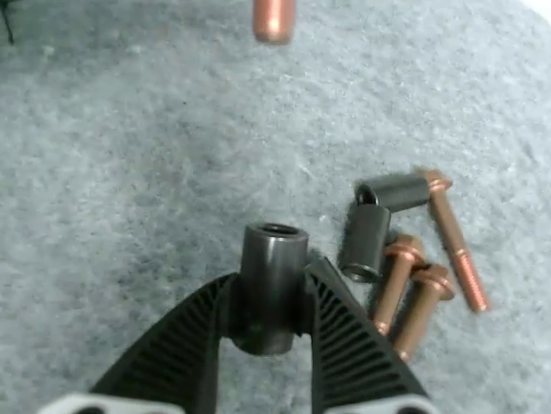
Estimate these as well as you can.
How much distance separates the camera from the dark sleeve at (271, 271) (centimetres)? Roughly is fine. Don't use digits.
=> Eleven centimetres.
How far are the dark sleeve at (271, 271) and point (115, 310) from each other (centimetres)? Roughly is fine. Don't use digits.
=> Eight centimetres.
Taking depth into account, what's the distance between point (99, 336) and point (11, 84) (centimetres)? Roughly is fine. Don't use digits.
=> Fourteen centimetres.
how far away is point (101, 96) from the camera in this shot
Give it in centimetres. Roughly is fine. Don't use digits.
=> Twenty-one centimetres.
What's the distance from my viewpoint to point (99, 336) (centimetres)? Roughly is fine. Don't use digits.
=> Fifteen centimetres.
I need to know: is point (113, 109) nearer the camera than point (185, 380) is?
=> No.
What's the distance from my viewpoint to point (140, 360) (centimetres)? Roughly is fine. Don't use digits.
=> Nine centimetres.
